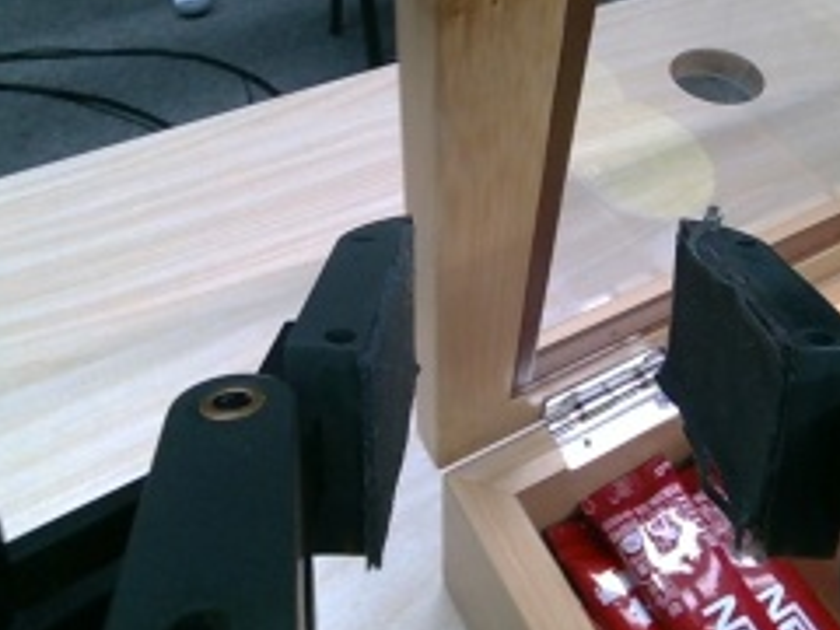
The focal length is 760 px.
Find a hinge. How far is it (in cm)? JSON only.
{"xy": [614, 407], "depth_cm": 18.6}
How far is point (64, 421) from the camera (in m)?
0.257
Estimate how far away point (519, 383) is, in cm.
16.6
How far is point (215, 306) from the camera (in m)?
0.292
